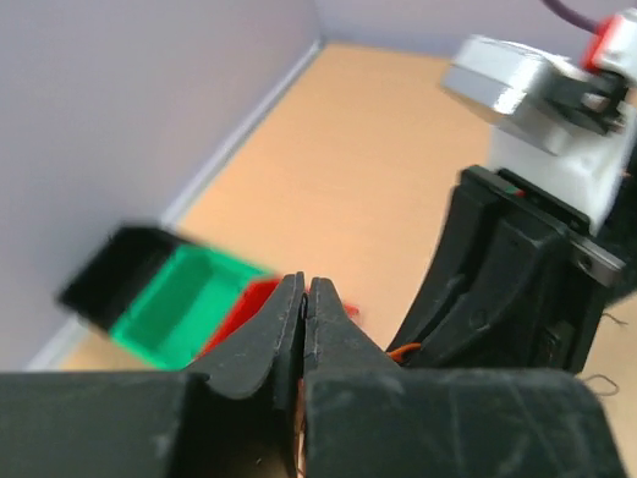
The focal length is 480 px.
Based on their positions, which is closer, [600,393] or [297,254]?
[600,393]

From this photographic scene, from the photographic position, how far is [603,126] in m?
0.17

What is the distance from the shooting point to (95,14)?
57.3cm

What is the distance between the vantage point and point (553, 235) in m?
0.18

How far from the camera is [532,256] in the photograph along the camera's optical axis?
18.0 centimetres

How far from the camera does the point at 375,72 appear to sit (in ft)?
2.79

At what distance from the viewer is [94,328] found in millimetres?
662

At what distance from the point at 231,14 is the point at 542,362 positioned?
71.9 cm

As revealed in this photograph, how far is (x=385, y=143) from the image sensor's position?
2.454ft

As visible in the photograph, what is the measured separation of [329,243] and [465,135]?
275 millimetres

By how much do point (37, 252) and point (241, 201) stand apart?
0.28m

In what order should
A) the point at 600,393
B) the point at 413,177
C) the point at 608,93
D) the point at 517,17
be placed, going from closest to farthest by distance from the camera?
the point at 608,93 < the point at 600,393 < the point at 413,177 < the point at 517,17

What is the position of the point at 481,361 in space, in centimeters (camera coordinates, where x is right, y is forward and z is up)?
(7.3, 21.5, -5.5)

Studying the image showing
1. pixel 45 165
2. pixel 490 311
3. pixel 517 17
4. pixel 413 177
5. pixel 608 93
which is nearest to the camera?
pixel 608 93

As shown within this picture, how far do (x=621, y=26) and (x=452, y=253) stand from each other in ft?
0.35

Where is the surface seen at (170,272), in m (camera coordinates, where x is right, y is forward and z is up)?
(-0.193, 0.627, -0.043)

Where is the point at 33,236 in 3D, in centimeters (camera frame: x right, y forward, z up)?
(-36.6, 61.6, 0.3)

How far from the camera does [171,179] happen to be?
2.549 ft

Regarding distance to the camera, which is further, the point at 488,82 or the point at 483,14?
the point at 483,14

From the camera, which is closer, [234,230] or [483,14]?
[234,230]

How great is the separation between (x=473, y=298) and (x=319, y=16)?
873mm

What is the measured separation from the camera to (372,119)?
2.578 ft

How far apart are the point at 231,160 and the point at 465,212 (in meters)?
0.63
